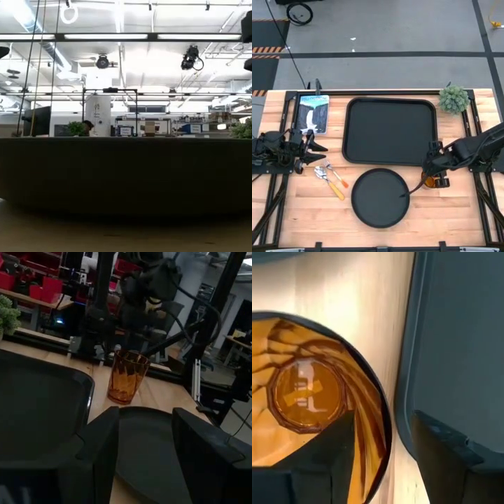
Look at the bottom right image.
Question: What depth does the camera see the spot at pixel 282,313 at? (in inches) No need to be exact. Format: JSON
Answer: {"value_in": 7}

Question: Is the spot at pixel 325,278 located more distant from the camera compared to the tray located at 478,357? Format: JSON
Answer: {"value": false}

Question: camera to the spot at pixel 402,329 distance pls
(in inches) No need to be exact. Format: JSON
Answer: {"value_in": 8}

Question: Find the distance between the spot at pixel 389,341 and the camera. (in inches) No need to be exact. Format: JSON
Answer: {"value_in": 8}

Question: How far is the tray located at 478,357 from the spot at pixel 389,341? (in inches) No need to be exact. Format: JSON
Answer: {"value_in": 3}

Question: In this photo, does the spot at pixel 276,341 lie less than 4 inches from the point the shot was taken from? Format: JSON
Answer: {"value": false}

